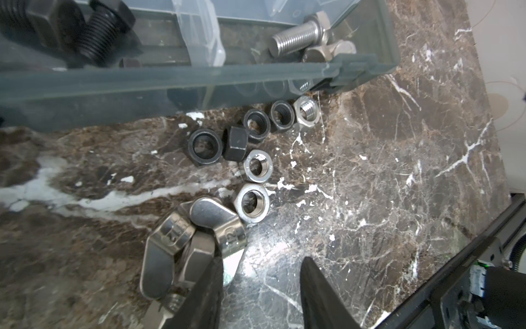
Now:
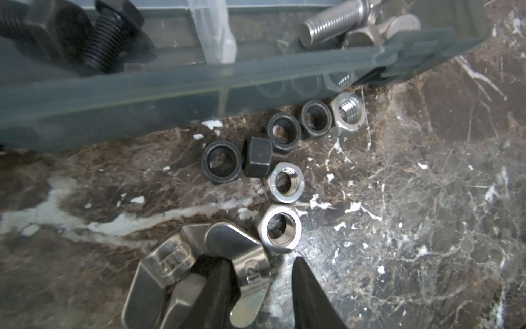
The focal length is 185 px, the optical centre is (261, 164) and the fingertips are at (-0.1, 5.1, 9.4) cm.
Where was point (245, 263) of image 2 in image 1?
[225, 230]
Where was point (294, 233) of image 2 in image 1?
[264, 206]
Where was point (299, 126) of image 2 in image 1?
[269, 121]
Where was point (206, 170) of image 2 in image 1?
[192, 152]
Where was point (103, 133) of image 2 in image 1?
[93, 118]
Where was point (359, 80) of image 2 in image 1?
[314, 87]
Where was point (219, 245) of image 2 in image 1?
[202, 217]
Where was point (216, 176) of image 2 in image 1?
[201, 159]
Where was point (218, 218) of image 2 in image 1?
[200, 195]
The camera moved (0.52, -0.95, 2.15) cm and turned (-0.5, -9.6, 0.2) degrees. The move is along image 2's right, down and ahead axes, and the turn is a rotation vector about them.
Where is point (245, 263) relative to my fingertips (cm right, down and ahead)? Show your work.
Match in image 1: (225, 230)
Lens distortion: small
Corrected for the turn = (225, 230) rotated by (0.5, 9.6, -0.2) degrees = (257, 227)
Parallax in y = 227 - 263 = -36 px
Pixels from centre = 227 - 164 = 63 px
Depth = (focal length * move down - pixels from centre * move ahead) / parallax = (185 * (-0.95) - 63 * 2.15) / (-36) = (-175.75 - 135.45) / (-36) = -311.2 / (-36) = 8.6 cm
Right of the camera ≈ -0.7 cm
Down from the camera ≈ 4.3 cm
Offset = (right, down, depth) - fingertips = (-0.7, 4.3, 8.6) - (-0.1, 5.1, 9.4) = (-0.6, -0.8, -0.8) cm
If I closed now, would that point be between the fingertips? maybe
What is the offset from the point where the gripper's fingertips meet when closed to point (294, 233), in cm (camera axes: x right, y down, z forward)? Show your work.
Match in image 1: (264, 206)
Lens distortion: small
Corrected for the turn = (264, 206) rotated by (0.5, 9.6, -0.2) degrees = (295, 205)
Parallax in y = 205 - 233 = -28 px
Pixels from centre = 205 - 164 = 41 px
Depth = (focal length * move down - pixels from centre * move ahead) / parallax = (185 * (-0.95) - 41 * 2.15) / (-28) = (-175.75 - 88.15) / (-28) = -263.9 / (-28) = 9.4 cm
Right of the camera ≈ 1.7 cm
Down from the camera ≈ 3.3 cm
Offset = (right, down, depth) - fingertips = (1.7, 3.3, 9.4) - (-0.1, 5.1, 9.4) = (1.8, -1.8, 0.0) cm
If I closed now, would that point be between the fingertips? maybe
